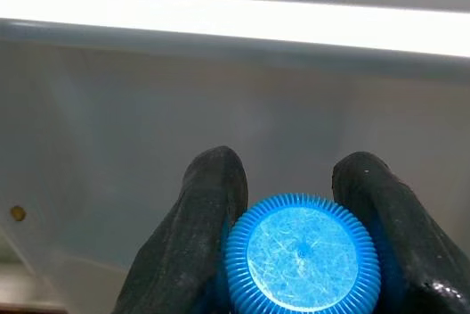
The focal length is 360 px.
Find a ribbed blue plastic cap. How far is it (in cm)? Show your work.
Location: (302, 261)
Opposite edges: (228, 279), (379, 279)
Size in pixels = 379 − 228 = 151 px
True size ≈ 2.8 cm
Depth = focal length × true size ÷ size in pixels = 360 × 2.8 ÷ 151 = 6.7 cm
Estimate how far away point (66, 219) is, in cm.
31.8
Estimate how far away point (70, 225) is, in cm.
32.0
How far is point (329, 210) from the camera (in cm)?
7.5
